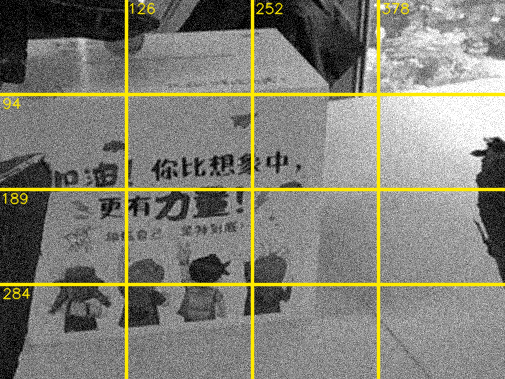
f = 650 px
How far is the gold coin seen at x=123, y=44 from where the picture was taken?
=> 34.8 centimetres
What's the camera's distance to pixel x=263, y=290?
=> 36.2 centimetres
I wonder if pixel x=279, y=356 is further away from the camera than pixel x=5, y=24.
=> yes
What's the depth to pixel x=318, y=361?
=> 35.0 centimetres
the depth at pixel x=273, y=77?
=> 32.0 centimetres
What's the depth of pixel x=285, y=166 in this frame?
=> 32.5 centimetres
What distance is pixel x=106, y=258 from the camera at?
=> 33.4 centimetres
